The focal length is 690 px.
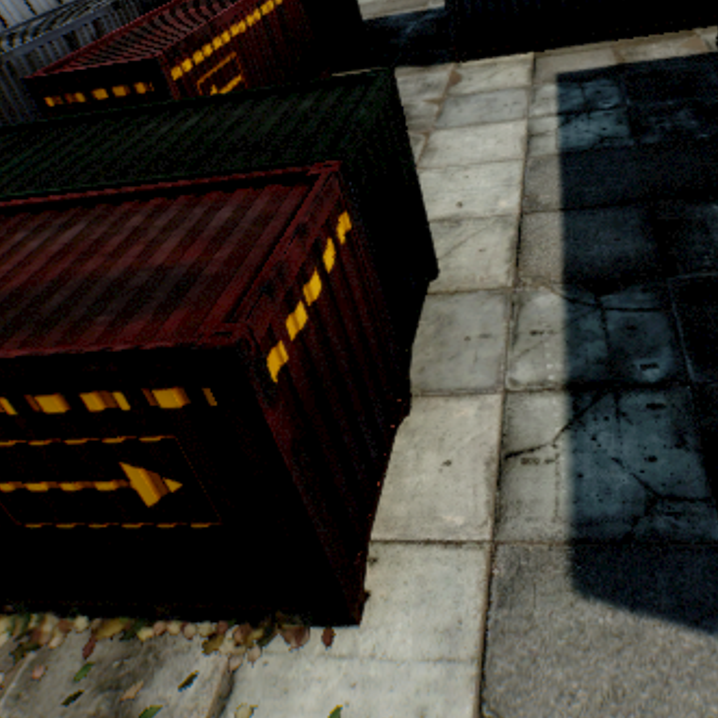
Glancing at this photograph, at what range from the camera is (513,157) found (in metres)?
12.1

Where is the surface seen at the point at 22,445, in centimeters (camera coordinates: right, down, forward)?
(-240, 57, 557)

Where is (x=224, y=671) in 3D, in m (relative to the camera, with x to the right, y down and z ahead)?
(-1.02, 2.46, 6.22)

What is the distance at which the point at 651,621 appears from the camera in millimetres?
5421

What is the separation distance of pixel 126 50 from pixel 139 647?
1075 cm

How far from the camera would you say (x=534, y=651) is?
5.54 m

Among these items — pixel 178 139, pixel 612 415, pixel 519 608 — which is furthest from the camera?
pixel 178 139

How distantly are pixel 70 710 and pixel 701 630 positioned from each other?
5022 mm

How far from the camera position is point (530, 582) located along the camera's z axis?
596 centimetres

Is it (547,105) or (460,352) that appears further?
(547,105)

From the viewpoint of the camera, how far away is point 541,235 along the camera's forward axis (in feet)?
32.5

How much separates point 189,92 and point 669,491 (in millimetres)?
10471

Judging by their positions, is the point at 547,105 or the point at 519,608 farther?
the point at 547,105

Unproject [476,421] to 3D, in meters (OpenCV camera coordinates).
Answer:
(1.29, 0.63, 7.47)

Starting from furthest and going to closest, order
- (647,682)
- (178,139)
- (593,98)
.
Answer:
(593,98), (178,139), (647,682)

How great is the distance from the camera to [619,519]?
613 cm

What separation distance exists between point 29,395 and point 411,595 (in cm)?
338

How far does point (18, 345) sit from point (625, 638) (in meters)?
4.90

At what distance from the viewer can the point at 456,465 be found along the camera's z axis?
23.3 feet

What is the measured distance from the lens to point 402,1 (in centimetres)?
2463

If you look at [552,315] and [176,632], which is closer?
[176,632]

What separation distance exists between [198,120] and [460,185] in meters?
5.00

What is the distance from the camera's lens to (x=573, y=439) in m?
6.93
